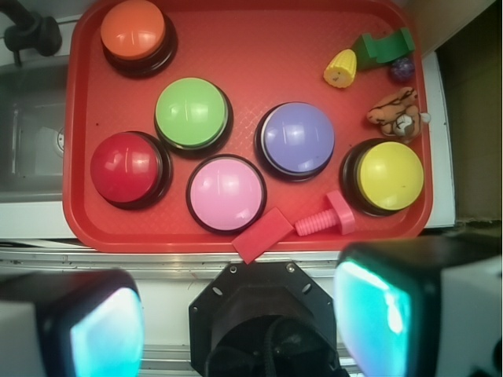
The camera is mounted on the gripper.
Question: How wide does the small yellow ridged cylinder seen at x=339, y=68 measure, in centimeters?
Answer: Somewhere near 4.1 cm.

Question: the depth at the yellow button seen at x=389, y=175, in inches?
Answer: That's 10.0 in.

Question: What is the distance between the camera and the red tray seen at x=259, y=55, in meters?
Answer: It's 0.295 m away.

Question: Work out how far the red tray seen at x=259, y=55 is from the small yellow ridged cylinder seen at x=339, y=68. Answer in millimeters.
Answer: Roughly 91 mm in a straight line.

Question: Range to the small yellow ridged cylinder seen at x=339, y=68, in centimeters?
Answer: Its depth is about 26.8 cm.

